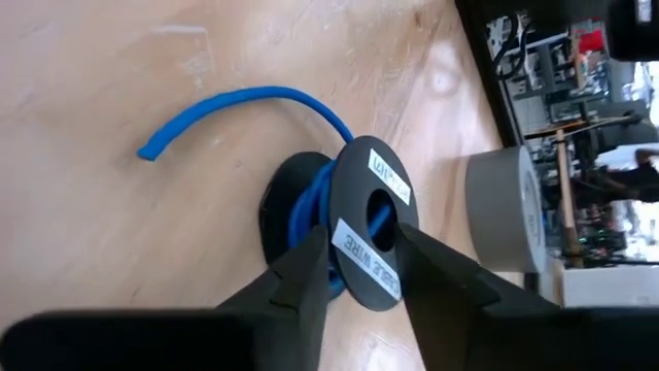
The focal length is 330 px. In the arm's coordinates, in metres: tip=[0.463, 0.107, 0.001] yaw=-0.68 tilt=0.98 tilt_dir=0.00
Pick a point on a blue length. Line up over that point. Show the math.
Blue length: at (321, 197)
Where the gripper would land: (348, 241)
Offset right in the image ~ -0.007 m
Offset up in the image ~ 0.015 m
Image right, in the arm's axes = (cos(yaw), sin(yaw)) = (cos(-0.68), sin(-0.68)) = (0.778, -0.629)
Image up, in the arm's axes = (-sin(yaw), cos(yaw)) = (0.629, 0.778)
Move = offset right * image right + offset up * image up = -0.007 * (0.778, -0.629) + 0.015 * (0.629, 0.778) = (0.004, 0.016) m
New position = tip + move = (0.463, 0.107) + (0.004, 0.016) = (0.467, 0.123) m
Distance to move = sqrt(0.004**2 + 0.016**2) = 0.016 m
Lined up before moving (within 0.02 m)? 0.016 < 0.02, so yes
